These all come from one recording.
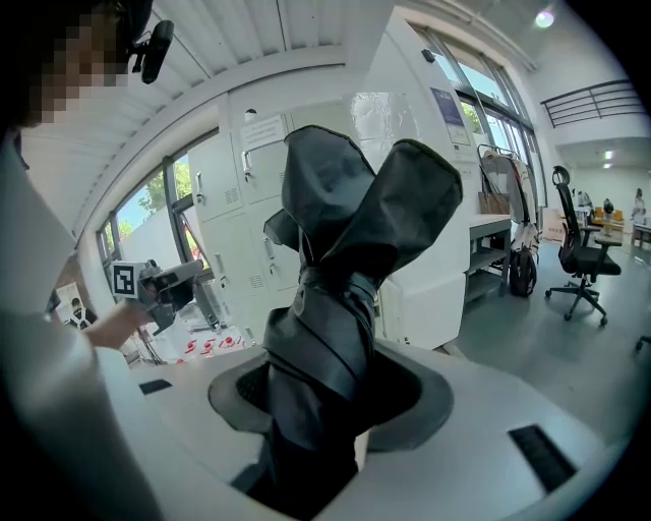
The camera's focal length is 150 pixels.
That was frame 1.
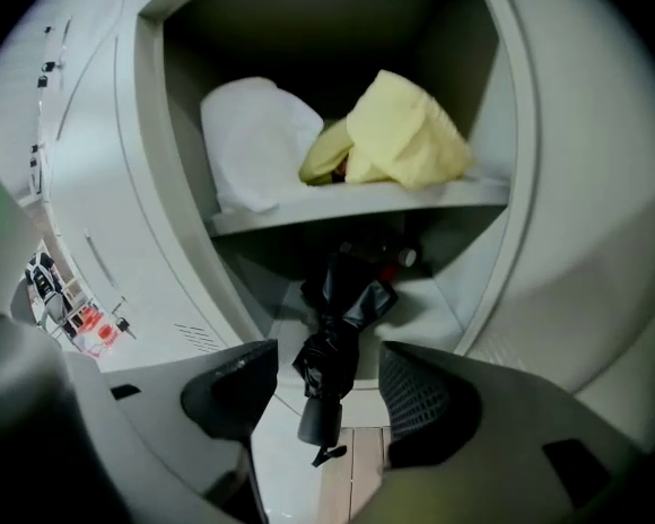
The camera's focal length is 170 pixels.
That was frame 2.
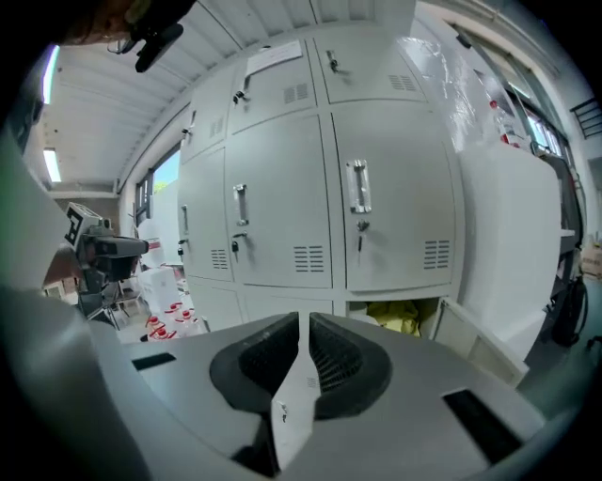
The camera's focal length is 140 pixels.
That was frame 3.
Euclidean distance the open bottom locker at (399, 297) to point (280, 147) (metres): 0.478
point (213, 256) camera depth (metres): 0.431
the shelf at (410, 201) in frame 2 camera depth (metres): 0.132
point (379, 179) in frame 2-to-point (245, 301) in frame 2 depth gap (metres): 0.091
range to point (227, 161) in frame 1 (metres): 0.630
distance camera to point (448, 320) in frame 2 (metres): 0.226
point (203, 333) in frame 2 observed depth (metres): 0.163
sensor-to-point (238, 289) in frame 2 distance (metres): 0.210
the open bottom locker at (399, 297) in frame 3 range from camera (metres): 0.289
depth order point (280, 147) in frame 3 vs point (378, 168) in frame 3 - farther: point (280, 147) in frame 3
